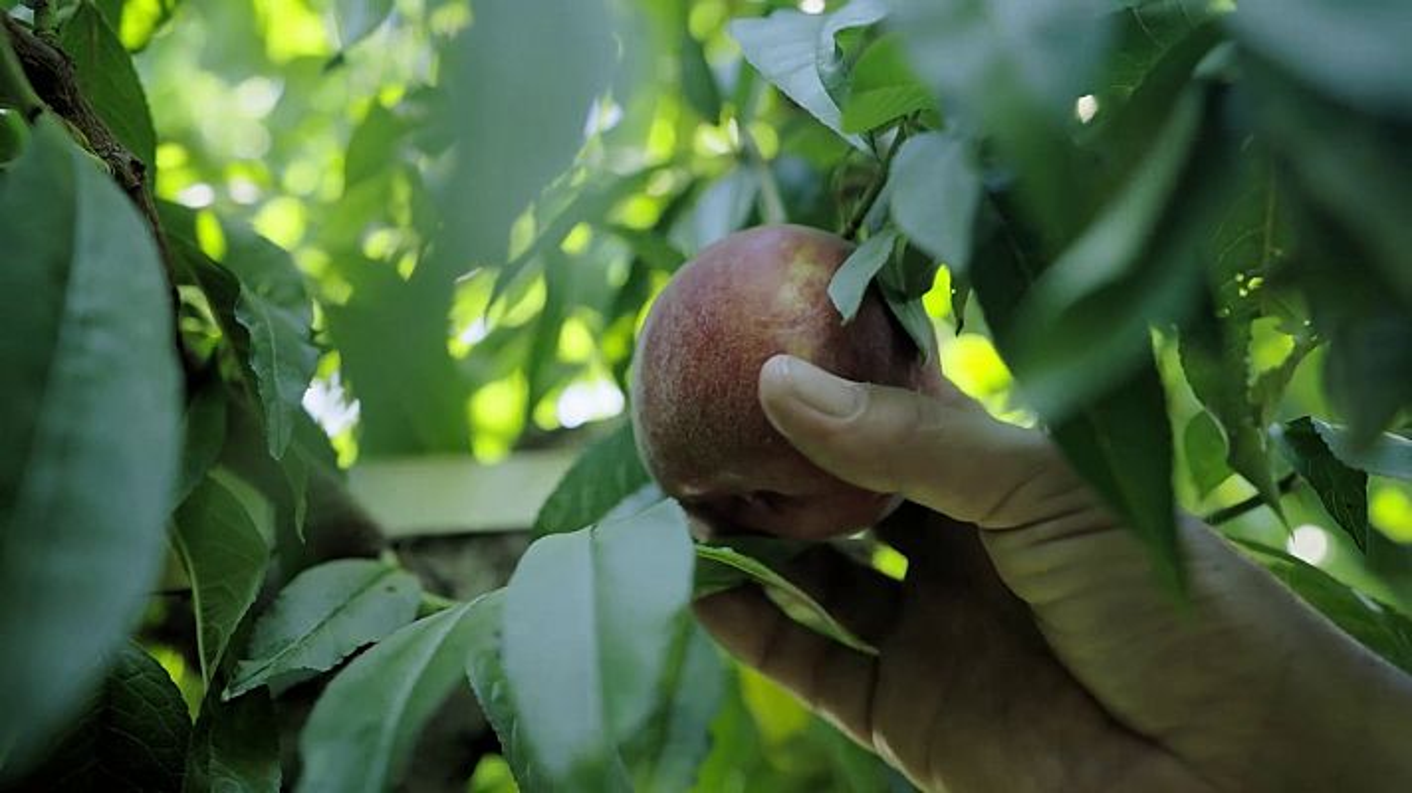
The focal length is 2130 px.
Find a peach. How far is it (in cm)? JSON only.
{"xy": [724, 377], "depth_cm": 47.7}
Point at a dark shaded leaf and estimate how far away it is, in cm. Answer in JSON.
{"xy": [1103, 421], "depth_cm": 35.7}
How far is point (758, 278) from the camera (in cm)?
48.2
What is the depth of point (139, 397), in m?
0.325
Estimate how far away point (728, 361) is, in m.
0.477
